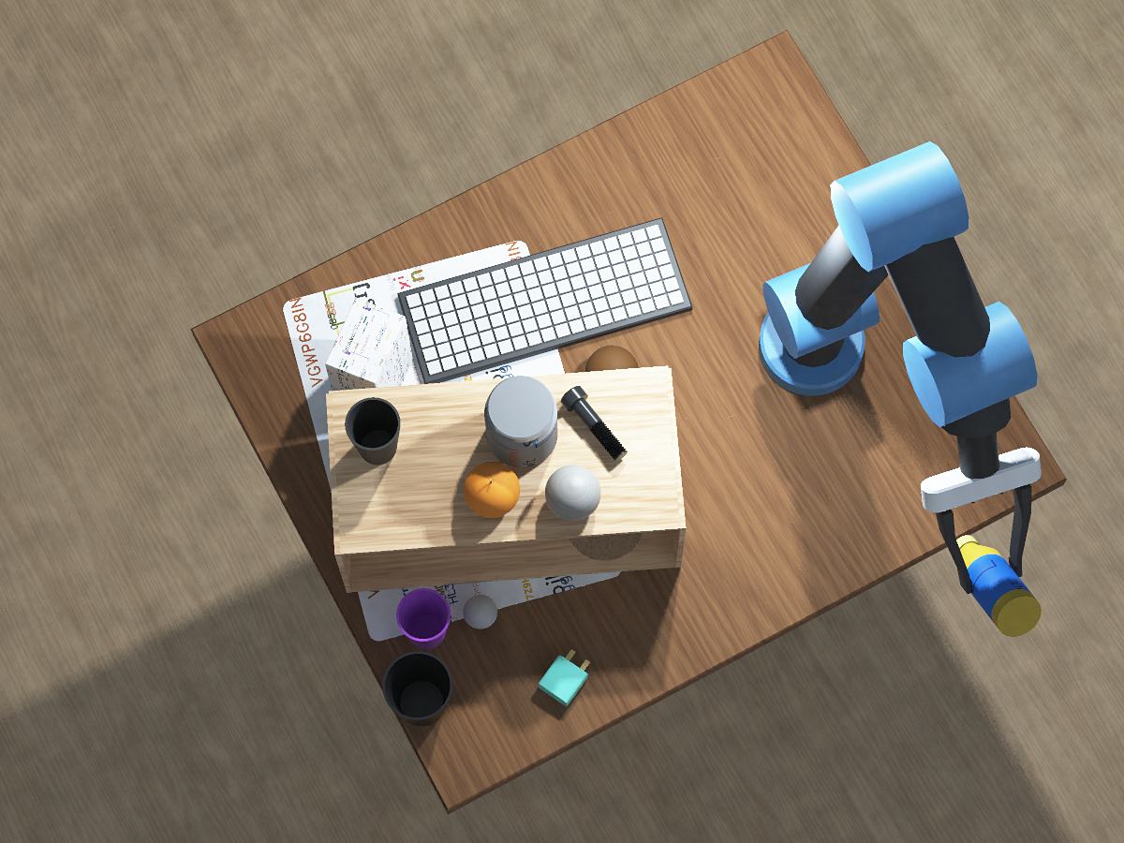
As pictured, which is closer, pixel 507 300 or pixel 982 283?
pixel 507 300

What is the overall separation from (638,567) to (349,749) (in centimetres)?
103.0

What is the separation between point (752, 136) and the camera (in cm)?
375.1

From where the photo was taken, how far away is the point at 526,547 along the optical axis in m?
3.58

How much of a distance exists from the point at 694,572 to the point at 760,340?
31.1 cm

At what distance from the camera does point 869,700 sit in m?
4.46

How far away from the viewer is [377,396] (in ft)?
11.32

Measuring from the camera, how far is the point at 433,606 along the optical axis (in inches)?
138.71

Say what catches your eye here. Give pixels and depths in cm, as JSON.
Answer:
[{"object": "bolt", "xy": [593, 421], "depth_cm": 341.4}, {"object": "cup", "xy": [374, 429], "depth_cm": 343.2}]

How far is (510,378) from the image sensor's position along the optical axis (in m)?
3.34

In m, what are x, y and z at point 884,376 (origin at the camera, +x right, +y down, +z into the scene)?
(0.413, -0.058, 3.649)

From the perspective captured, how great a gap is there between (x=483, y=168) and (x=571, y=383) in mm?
1347

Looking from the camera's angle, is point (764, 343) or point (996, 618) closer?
point (996, 618)

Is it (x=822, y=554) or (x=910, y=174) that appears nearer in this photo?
(x=910, y=174)

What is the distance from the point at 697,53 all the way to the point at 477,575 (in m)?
1.52

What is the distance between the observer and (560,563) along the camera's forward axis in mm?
3568

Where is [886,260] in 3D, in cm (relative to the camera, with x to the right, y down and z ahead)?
(33.6, -16.6, 295.5)

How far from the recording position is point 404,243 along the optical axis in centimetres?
370.9
